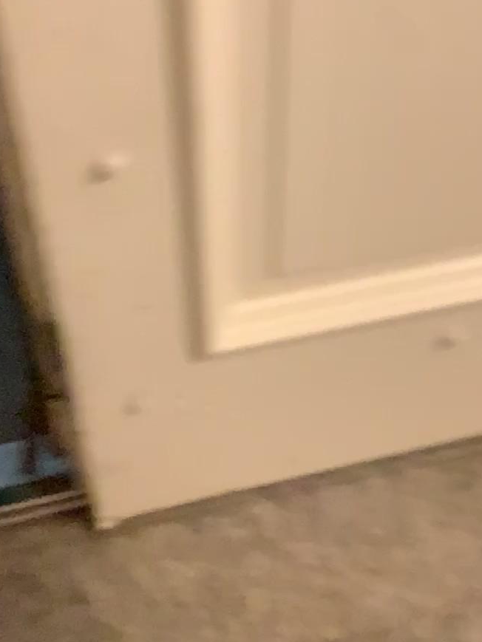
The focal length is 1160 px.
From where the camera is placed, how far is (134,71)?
895mm

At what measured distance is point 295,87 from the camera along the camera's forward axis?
0.96 meters

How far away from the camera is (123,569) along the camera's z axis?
141 centimetres

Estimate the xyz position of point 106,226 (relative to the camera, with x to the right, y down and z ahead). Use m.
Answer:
(-0.12, -0.08, 1.02)

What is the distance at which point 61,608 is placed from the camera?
4.51 ft

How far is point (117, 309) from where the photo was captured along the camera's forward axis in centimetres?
112

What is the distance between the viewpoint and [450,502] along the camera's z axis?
1.46m

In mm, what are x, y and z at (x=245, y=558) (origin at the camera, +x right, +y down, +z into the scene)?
(6, 282, 1414)

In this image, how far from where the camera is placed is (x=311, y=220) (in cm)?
110

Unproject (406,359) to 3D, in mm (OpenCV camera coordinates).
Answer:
(189, 44, 1330)

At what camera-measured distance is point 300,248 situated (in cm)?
114

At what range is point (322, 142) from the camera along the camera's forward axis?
1.02 metres
